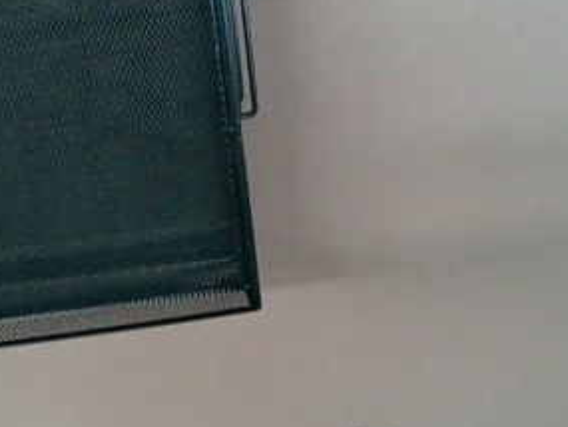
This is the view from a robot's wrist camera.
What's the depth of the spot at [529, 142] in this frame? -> 0.603 meters
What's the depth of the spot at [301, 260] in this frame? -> 0.600 meters
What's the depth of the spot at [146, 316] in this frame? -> 0.441 meters
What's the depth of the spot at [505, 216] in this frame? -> 0.615 meters
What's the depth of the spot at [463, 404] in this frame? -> 0.653 meters
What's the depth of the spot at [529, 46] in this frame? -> 0.584 meters
